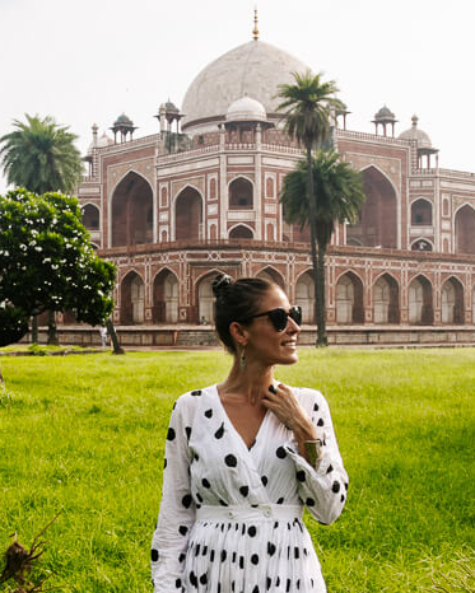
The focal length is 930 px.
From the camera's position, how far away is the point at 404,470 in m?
7.61

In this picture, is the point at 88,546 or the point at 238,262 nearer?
the point at 88,546

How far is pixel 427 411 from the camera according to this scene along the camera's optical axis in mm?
10589

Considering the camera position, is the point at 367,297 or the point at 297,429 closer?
the point at 297,429

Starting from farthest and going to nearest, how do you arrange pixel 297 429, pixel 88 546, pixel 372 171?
pixel 372 171
pixel 88 546
pixel 297 429

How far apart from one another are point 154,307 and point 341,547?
3322cm

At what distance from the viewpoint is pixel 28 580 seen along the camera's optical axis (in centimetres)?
464

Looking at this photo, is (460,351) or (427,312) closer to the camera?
(460,351)

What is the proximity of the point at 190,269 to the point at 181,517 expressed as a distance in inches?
1374

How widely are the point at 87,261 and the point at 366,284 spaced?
27.6 metres

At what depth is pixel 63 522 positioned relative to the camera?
19.1ft

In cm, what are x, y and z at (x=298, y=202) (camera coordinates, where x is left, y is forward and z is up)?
(-222, 3553, 341)

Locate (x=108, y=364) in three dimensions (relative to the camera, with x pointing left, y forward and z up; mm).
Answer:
(2686, 19288, -1418)

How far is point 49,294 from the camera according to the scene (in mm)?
15211

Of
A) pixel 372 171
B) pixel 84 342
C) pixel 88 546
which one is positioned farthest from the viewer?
pixel 372 171

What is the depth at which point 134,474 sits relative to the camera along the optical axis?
23.9 feet

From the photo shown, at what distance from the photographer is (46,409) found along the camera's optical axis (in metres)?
11.0

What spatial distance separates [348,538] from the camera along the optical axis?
563 cm

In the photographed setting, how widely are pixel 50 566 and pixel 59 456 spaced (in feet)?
10.1

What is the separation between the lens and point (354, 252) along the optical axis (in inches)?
1648

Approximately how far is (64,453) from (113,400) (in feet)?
10.8

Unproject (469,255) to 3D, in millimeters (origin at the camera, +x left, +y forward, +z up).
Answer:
(-11724, 49243, 1999)

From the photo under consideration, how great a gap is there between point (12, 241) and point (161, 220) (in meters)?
32.4
